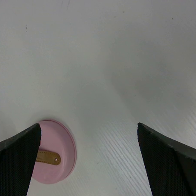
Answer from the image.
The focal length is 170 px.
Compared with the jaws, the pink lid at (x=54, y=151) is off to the left.
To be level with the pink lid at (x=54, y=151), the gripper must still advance 1.3 inches.
